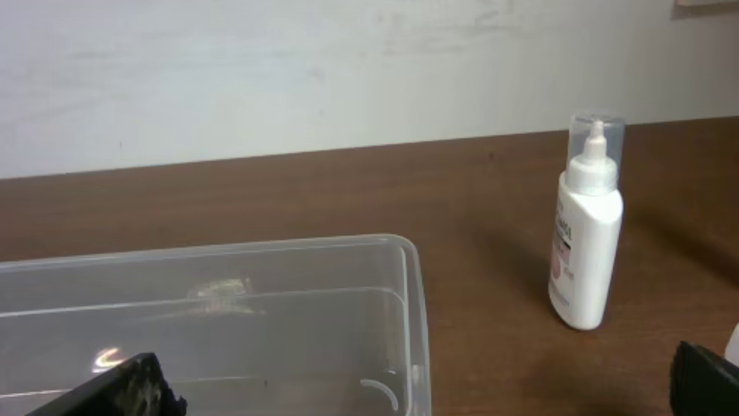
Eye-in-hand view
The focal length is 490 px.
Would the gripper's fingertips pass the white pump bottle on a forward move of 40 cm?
yes
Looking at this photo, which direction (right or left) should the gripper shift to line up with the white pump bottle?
right
